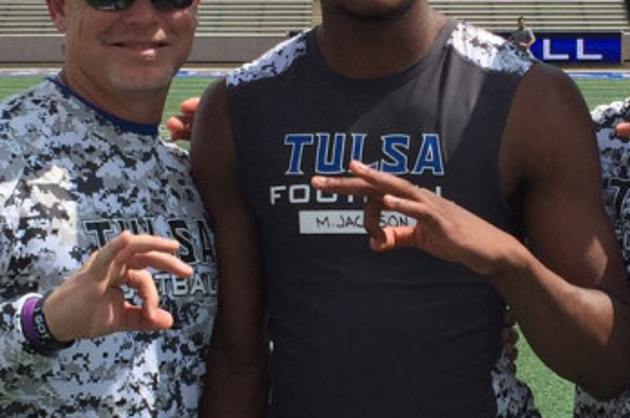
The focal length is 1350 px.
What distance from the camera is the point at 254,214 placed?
7.67 ft

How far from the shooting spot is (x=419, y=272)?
7.28 feet

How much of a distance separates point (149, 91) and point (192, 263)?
0.98ft

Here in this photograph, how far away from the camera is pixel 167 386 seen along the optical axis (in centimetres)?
224

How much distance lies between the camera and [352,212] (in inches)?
87.4

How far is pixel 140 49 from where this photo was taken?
231 centimetres

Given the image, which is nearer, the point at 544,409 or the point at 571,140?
the point at 571,140

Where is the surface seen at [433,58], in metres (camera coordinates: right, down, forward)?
(0.20, -0.25, 2.27)

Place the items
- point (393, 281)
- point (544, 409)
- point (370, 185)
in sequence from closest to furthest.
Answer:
point (370, 185), point (393, 281), point (544, 409)

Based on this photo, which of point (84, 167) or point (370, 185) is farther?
point (84, 167)

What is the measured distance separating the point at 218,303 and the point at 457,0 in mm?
32734

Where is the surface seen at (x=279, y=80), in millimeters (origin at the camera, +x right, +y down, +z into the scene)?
(-61, -222, 2340)

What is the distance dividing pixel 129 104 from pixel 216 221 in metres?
0.25

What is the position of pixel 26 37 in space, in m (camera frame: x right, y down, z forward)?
(-6.46, -3.85, 30.57)

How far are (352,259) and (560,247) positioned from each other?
341 mm

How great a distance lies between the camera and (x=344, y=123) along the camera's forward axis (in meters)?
2.25

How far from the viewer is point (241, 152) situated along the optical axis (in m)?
2.32

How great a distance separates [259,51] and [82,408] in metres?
28.3

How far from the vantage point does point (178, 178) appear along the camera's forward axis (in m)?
2.37

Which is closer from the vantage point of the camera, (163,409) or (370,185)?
(370,185)

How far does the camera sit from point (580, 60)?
90.3 ft

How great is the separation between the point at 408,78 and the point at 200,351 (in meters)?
0.59

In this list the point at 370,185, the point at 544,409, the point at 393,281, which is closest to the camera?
the point at 370,185
